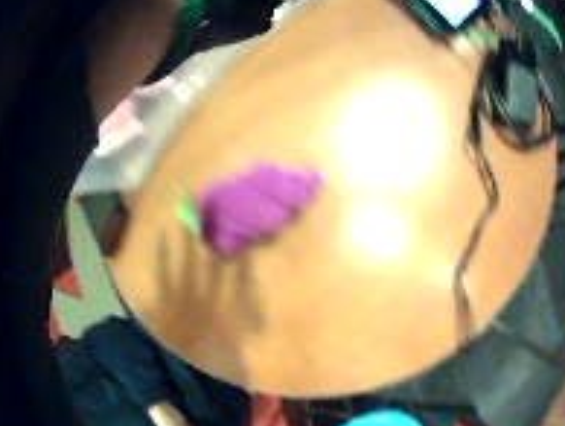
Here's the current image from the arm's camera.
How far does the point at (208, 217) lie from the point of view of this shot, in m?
0.234 meters, roughly.
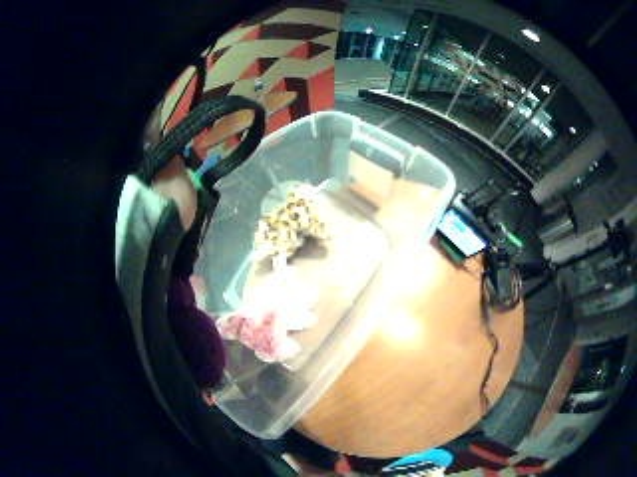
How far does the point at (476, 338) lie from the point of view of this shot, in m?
0.250 meters, roughly.
